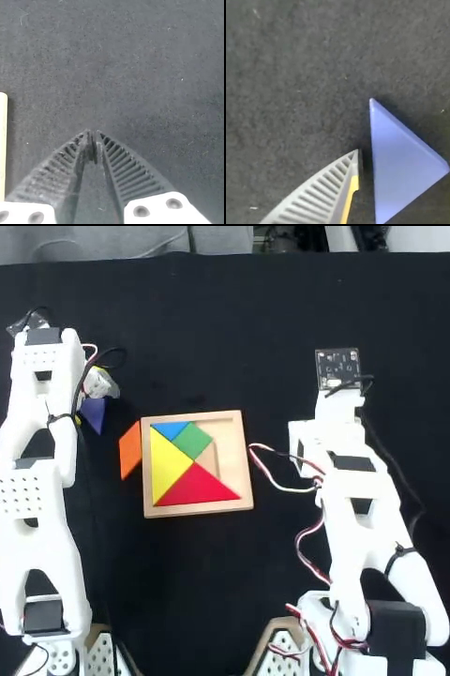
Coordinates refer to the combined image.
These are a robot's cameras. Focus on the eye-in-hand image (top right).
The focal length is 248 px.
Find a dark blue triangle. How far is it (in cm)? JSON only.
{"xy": [397, 163], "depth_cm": 11.1}
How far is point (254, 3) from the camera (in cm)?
8.6
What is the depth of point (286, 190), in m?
0.12
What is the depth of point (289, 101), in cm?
10.2
